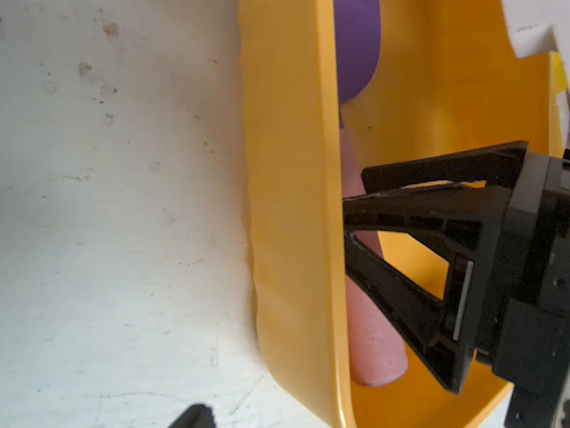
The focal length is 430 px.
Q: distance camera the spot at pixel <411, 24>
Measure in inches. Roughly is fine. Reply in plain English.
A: The camera sees the spot at pixel <411, 24> at a depth of 9 inches.
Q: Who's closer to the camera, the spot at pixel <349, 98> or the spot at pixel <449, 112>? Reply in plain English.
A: Between the spot at pixel <449, 112> and the spot at pixel <349, 98>, the nearer to the camera turns out to be the spot at pixel <349, 98>.
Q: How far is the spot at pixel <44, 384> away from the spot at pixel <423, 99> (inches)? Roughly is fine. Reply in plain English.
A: Straight-line distance, the spot at pixel <44, 384> to the spot at pixel <423, 99>: 8 inches.
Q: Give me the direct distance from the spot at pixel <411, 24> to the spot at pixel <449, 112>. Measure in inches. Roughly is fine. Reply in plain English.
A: The distance of the spot at pixel <411, 24> from the spot at pixel <449, 112> is about 2 inches.
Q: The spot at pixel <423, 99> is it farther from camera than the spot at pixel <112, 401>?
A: Yes
